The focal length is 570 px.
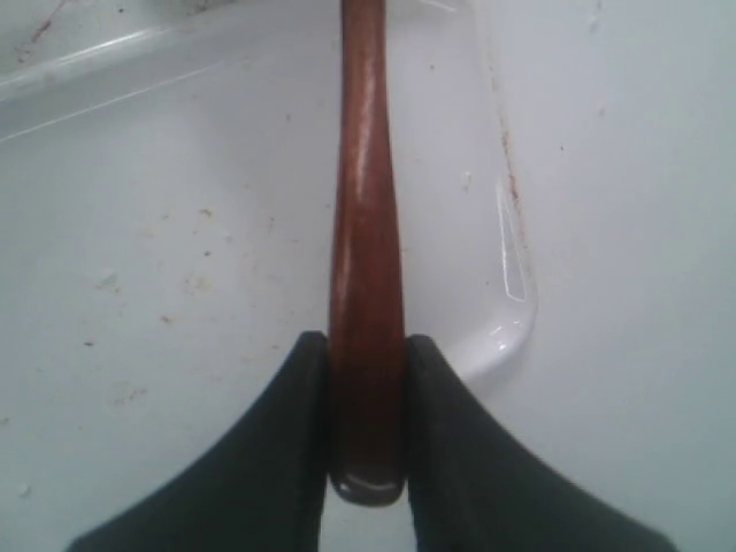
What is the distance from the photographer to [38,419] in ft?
0.686

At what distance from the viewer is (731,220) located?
0.360 metres

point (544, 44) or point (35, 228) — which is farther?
point (544, 44)

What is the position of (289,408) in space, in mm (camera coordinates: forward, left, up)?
(88, 12, -24)

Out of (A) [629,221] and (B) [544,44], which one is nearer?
(B) [544,44]

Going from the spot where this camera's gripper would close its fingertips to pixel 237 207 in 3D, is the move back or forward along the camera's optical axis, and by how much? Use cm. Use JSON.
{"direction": "forward", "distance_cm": 10.2}

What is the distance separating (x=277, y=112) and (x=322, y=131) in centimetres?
2.0

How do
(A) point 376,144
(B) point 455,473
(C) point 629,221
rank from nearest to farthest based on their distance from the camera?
(B) point 455,473 → (A) point 376,144 → (C) point 629,221

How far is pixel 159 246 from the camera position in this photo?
0.213 m

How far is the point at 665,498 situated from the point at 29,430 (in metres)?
0.400

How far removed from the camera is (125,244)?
0.682 ft

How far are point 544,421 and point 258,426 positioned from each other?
28.4 centimetres

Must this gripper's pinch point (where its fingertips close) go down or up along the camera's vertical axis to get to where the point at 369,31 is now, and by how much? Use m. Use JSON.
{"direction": "up", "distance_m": 0.077}

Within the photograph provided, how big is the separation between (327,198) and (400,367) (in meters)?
0.144

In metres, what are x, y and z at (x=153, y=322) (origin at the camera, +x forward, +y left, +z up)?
(0.219, 0.082, -0.028)

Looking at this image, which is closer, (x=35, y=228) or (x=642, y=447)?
(x=35, y=228)

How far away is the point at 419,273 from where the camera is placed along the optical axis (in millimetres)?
268

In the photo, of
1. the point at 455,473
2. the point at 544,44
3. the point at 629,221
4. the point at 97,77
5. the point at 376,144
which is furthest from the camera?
the point at 629,221

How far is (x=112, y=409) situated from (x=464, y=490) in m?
0.191

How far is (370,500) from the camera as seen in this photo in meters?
0.107

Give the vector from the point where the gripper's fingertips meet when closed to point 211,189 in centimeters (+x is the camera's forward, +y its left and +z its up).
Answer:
(9.6, 5.9, 5.5)

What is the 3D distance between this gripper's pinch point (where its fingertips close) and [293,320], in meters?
0.128

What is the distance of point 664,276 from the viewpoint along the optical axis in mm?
345

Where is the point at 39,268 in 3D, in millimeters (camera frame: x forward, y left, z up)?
(198, 113, -6)

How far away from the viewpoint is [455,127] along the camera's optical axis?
0.257 m

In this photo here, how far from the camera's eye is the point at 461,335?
0.289 meters

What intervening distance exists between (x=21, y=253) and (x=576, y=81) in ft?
0.824
